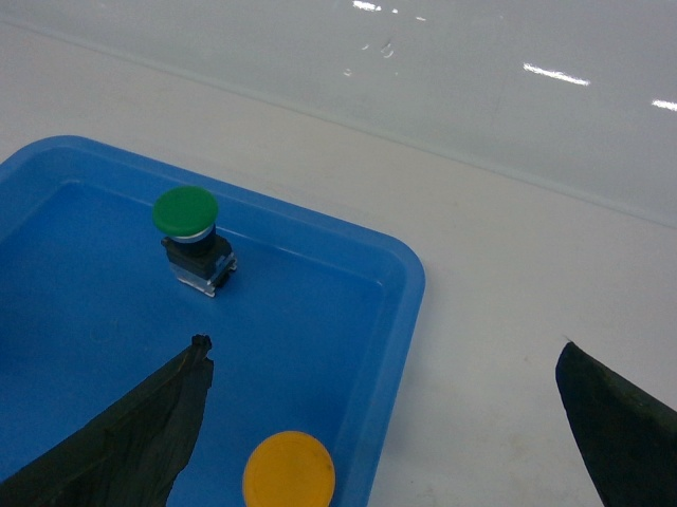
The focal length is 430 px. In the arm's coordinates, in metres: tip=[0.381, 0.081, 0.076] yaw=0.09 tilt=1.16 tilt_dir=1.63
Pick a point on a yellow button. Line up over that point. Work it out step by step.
Yellow button: pixel (290, 472)
Spot straight below the gripper: (339, 480)
Offset right in the picture ≈ -0.024 m
Offset up in the picture ≈ -0.006 m
Picture right, in the arm's axes = (cos(yaw), sin(yaw)) = (cos(0.09), sin(0.09)) = (0.996, 0.090)
Picture up, in the arm's axes = (-sin(yaw), cos(yaw)) = (-0.090, 0.996)
Move = offset right × picture right + offset up × picture up = -0.024 × (0.996, 0.090) + (-0.006) × (-0.090, 0.996) = (-0.023, -0.008) m
Goal = tip + move = (0.381, 0.081) + (-0.023, -0.008) = (0.358, 0.073) m
Length of the move = √((-0.023)² + (-0.008)²) = 0.024 m
Lined up to begin with (within 0.02 m)? 0.024 ≥ 0.02, so no
